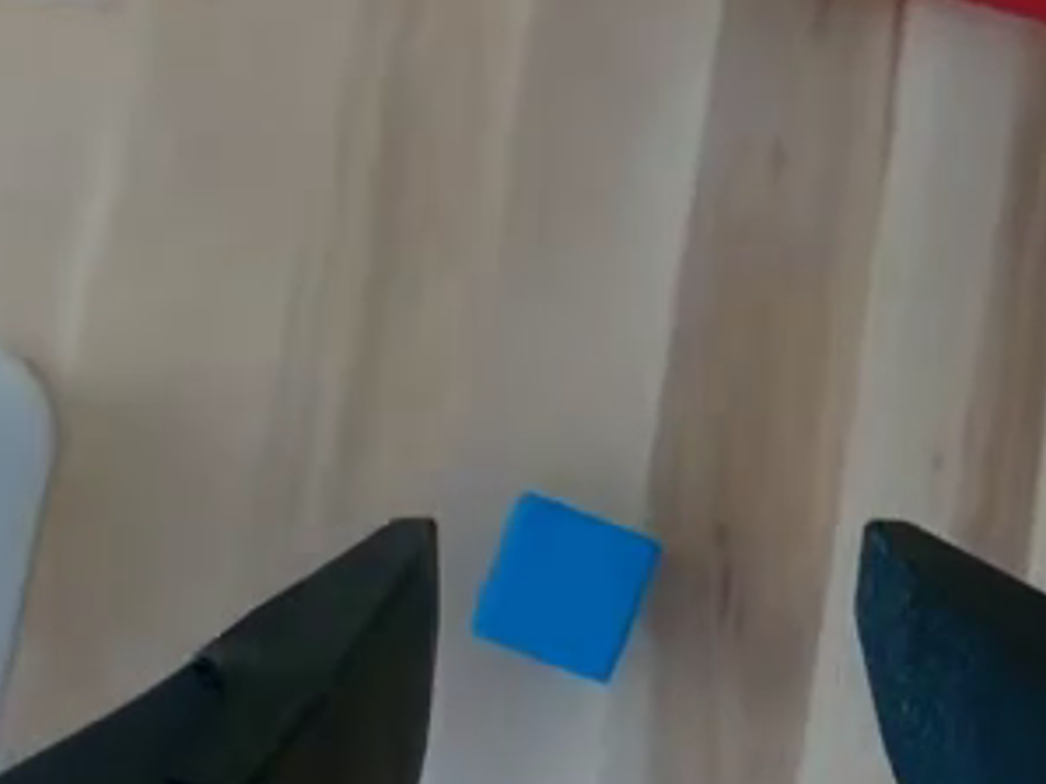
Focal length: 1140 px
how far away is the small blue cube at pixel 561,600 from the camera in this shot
about 22.8 centimeters
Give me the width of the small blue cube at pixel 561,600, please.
about 2.9 centimeters
